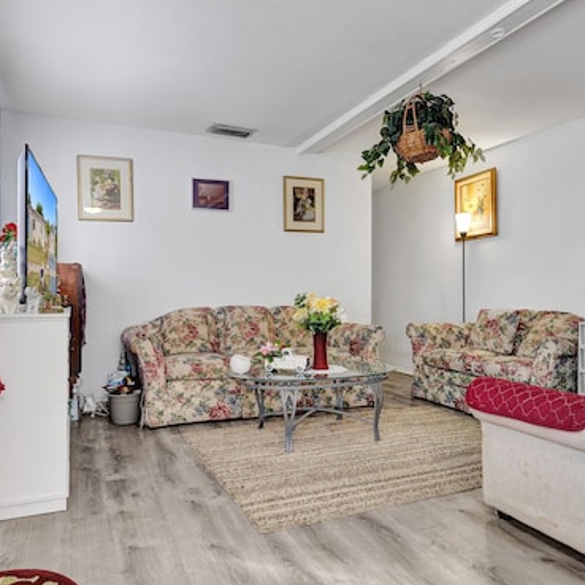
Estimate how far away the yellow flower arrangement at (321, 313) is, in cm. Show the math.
Endpoints: (292, 314), (344, 314)
Actual size ≈ 36.5 cm
Size in pixels = 344 - 292 = 52 px
Focal length ≈ 500 px
Distance = focal length · actual size / size in pixels = 500 · 36.5 / 52 = 351.0 cm
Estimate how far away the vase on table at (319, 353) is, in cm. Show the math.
Endpoints: (320, 331), (319, 370)
Actual size ≈ 27.7 cm
Size in pixels = √((320 - 319)² + (370 - 331)²) = 39 px
Distance = focal length · actual size / size in pixels = 500 · 27.7 / 39 = 355.1 cm
